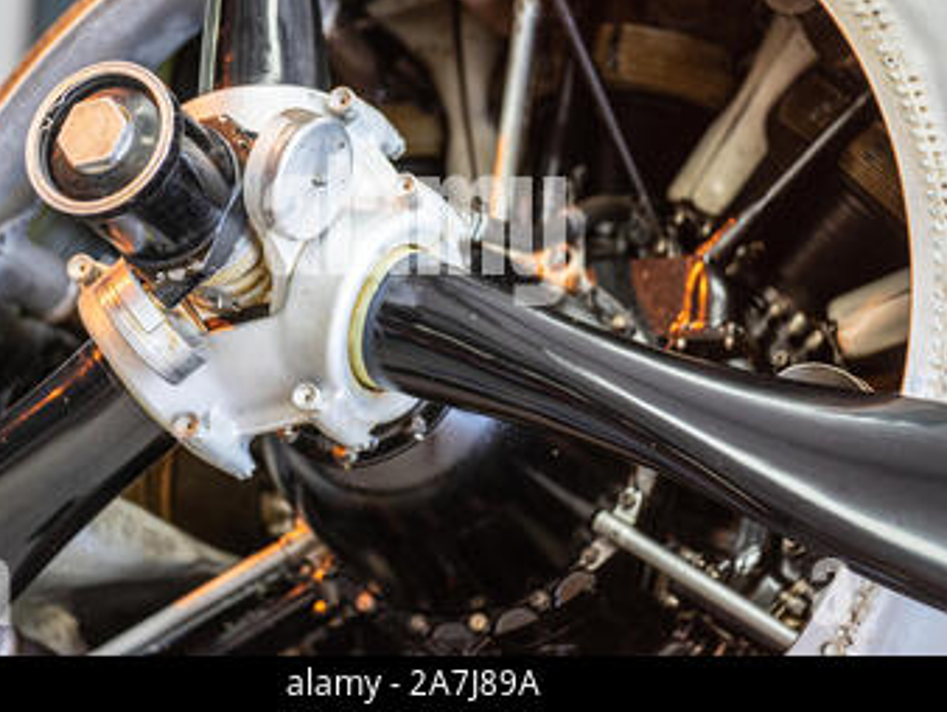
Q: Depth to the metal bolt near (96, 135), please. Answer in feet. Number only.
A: 5.2
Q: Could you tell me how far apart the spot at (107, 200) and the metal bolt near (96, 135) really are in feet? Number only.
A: 0.2
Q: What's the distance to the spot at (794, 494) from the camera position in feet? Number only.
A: 5.2
